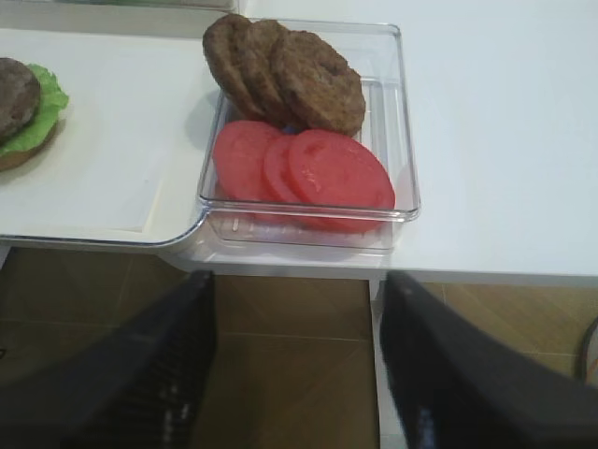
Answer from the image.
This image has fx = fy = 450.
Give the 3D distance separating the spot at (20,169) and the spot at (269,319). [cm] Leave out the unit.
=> 88.7
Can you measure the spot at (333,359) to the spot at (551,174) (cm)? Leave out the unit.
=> 84.7
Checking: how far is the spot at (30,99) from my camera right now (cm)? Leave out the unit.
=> 32.8
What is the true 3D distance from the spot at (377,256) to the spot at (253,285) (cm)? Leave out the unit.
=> 93.8
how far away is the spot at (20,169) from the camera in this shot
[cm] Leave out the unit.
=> 33.4
